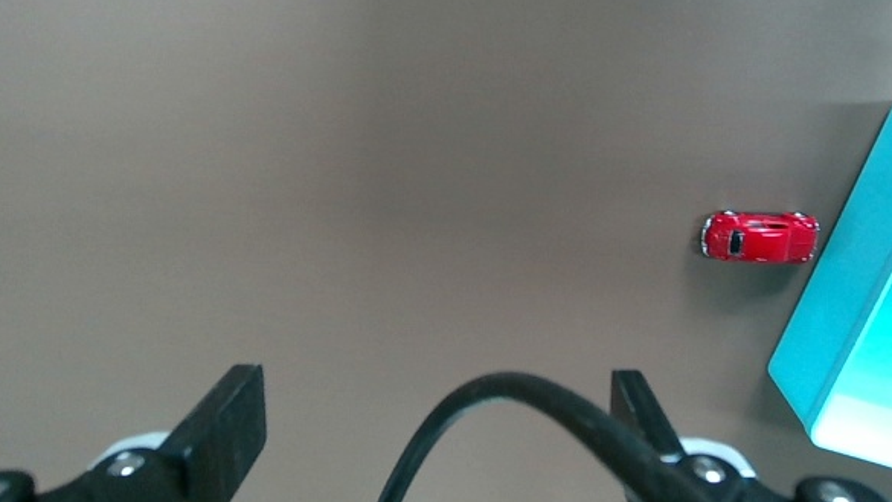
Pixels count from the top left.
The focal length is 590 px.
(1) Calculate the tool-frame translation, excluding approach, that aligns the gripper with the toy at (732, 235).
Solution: Right: 23.8 centimeters, down: 4.5 centimeters.
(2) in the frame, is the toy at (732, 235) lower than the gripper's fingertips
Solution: No.
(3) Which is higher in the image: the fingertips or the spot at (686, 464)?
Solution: The fingertips.
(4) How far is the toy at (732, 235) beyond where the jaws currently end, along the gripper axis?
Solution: 35.6 centimeters.
